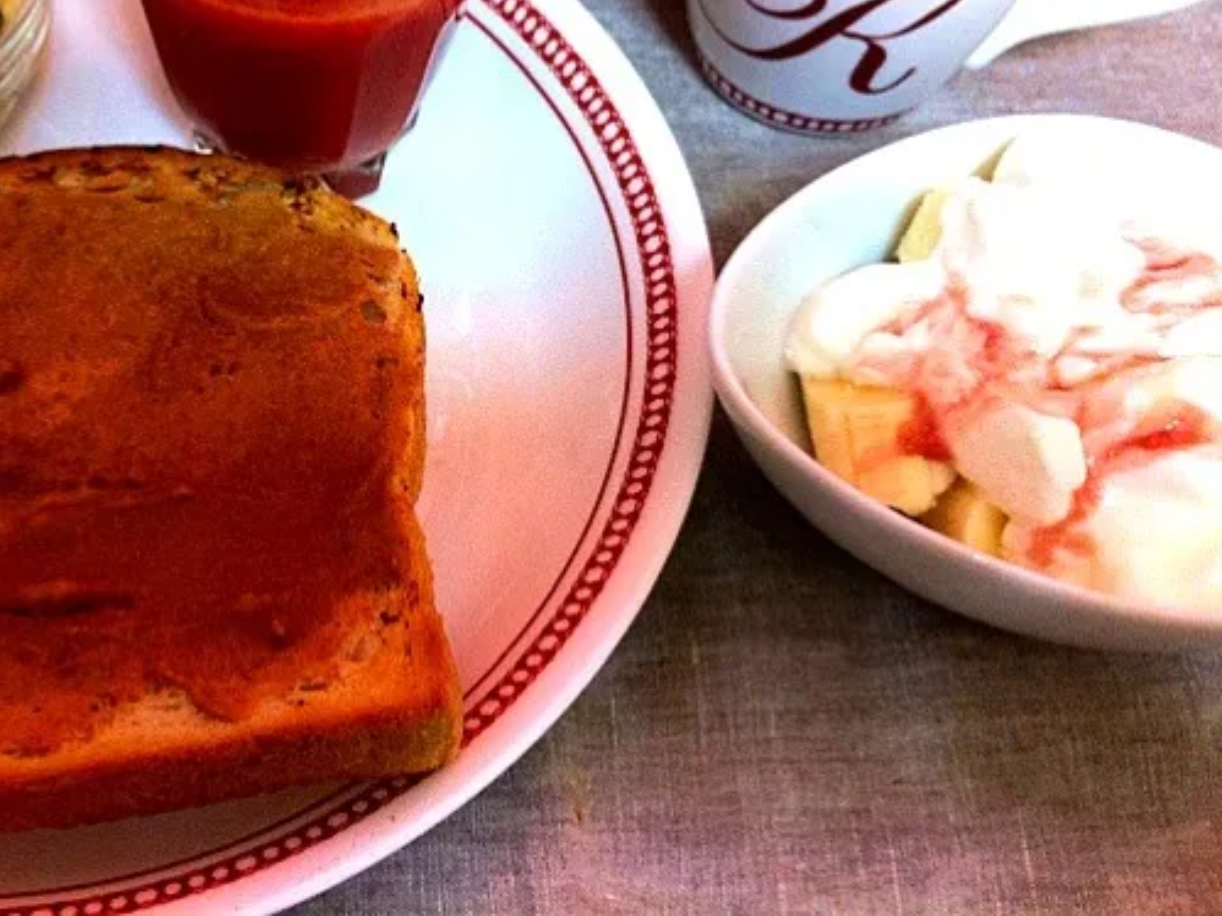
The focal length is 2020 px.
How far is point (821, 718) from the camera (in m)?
0.359
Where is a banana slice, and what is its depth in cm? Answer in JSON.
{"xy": [873, 442], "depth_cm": 34.5}
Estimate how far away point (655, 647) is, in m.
0.366
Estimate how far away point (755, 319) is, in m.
0.364
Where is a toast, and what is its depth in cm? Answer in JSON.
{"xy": [84, 515], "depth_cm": 32.8}
